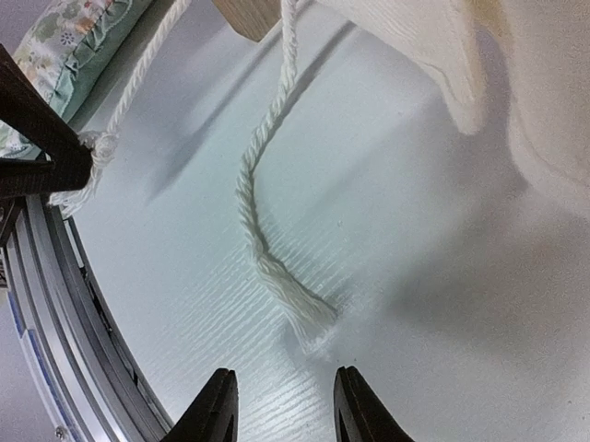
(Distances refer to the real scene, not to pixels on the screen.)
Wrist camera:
How far is the spot at pixel (170, 331) from the spot at pixel (208, 125)? -> 11 cm
Estimate the real-world distance between the spot at pixel (242, 172) and the spot at pixel (206, 64). -> 8 cm
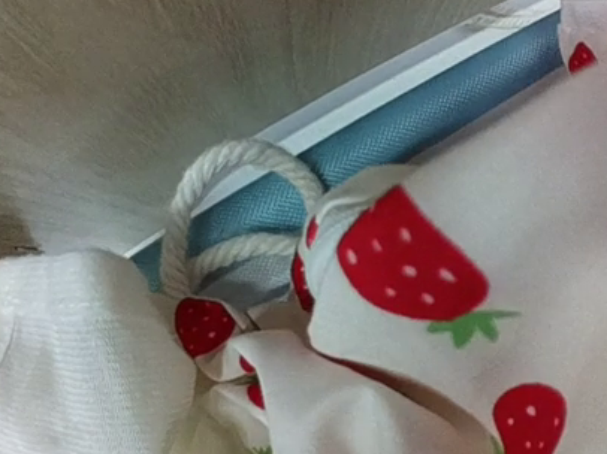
How far is the spot at pixel (316, 417) from the spot at pixel (117, 375)? -> 4 cm
Estimate the real-world distance between the spot at pixel (464, 357) and the spot at pixel (33, 375). -> 8 cm
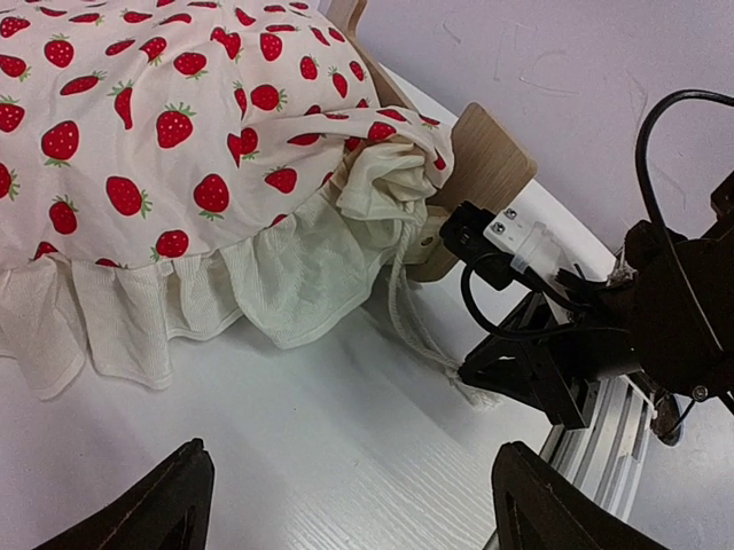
How far is the spot at pixel (110, 252) from the spot at pixel (165, 181)? -> 4 cm
Estimate the real-world distance between the spot at pixel (299, 297) and the spot at pixel (400, 115). -> 13 cm
